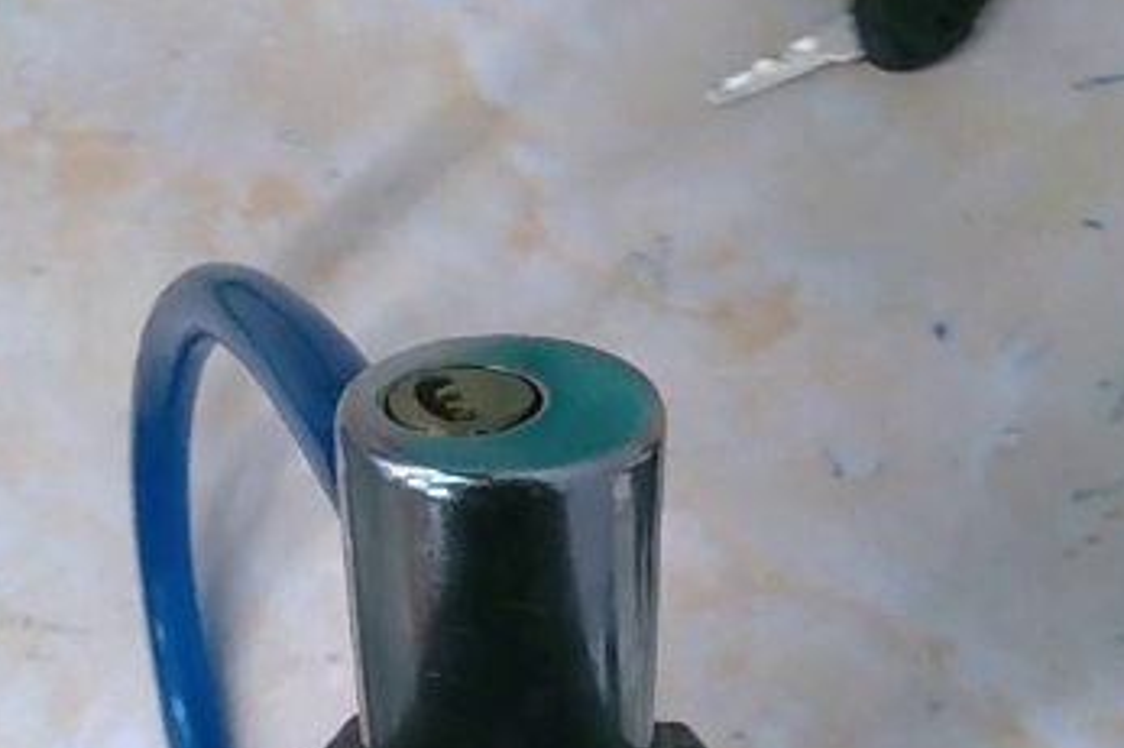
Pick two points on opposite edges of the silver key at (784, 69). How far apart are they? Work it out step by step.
Actual size ≈ 3.2 cm
Opposite edges: (716, 104), (858, 33)
Size in pixels = √((858 − 716)² + (104 − 33)²) = 159 px
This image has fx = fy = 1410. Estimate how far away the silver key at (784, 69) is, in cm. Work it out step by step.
Distance = focal length × actual size / size in pixels = 1410 × 3.2 / 159 = 28.4 cm
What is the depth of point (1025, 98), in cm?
27.8
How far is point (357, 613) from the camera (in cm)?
11.0
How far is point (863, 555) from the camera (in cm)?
29.0
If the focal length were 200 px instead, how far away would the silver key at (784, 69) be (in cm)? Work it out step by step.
Distance = focal length × actual size / size in pixels = 200 × 3.2 / 159 = 4.0 cm
